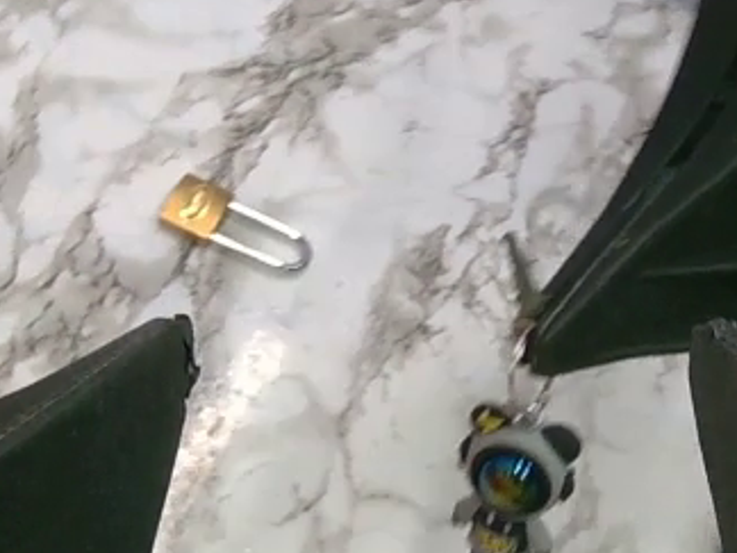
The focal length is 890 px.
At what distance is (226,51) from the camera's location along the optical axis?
0.510 metres

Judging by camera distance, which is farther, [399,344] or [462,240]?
[462,240]

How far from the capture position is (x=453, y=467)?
427 mm

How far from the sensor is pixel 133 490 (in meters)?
0.131

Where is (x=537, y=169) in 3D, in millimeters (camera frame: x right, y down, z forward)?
(102, -64, 528)

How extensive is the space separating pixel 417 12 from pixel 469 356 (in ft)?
0.775

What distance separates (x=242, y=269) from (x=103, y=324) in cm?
6.9

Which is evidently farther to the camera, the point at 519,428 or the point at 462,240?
the point at 462,240

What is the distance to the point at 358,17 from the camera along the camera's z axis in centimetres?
54.9

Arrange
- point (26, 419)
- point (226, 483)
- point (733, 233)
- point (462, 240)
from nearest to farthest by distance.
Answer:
point (26, 419)
point (733, 233)
point (226, 483)
point (462, 240)

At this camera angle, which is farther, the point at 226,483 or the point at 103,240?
the point at 103,240

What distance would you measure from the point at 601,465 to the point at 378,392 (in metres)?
0.120

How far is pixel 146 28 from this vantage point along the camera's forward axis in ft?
1.647

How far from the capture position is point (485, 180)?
20.25 inches

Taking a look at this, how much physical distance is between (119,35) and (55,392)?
16.47 inches

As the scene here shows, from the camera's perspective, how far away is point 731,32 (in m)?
0.219

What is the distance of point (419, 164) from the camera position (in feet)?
1.664

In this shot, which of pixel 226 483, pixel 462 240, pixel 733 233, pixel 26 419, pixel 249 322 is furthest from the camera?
pixel 462 240

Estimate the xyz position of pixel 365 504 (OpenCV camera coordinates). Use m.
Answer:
(-0.001, 0.102, 0.408)

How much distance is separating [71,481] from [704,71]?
7.29 inches

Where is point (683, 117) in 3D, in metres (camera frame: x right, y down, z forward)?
(0.084, -0.042, 0.228)

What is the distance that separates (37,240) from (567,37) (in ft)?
1.185

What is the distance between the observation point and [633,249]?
0.218 metres
